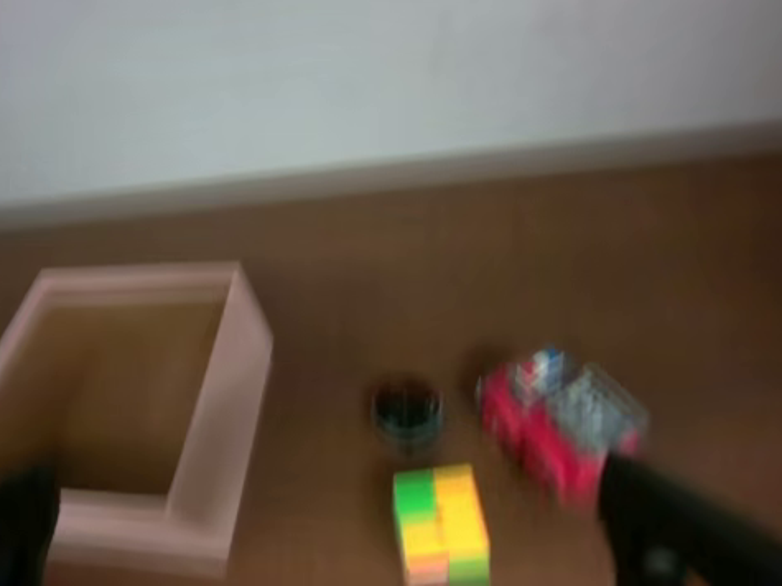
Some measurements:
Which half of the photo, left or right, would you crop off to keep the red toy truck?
left

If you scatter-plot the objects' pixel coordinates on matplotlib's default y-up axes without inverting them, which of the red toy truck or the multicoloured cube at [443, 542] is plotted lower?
the red toy truck

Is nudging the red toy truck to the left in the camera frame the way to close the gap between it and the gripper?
yes

